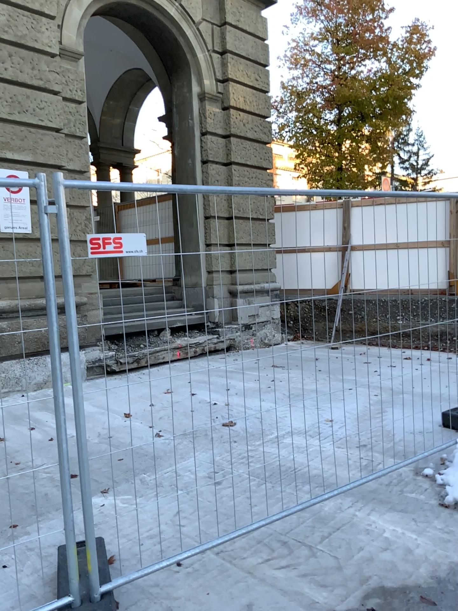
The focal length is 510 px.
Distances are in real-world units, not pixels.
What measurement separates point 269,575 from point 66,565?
0.99 meters

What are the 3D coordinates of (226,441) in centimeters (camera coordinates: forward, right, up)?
(432, -1, -122)

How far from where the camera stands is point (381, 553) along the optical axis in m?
2.65

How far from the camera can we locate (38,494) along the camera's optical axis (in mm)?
3629

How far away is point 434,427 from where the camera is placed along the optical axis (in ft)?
14.0

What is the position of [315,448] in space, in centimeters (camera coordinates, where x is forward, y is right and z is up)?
(410, 70, -121)

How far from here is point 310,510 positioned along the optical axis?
314 centimetres

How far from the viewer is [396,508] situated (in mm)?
3107

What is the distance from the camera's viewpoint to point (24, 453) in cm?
438

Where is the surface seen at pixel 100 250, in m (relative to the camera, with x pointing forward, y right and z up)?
(2.21, -0.56, 0.21)

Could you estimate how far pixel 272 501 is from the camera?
131 inches

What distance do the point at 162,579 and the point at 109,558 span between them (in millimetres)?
388

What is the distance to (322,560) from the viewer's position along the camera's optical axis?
262 cm

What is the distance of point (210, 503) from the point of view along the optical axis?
11.0 feet
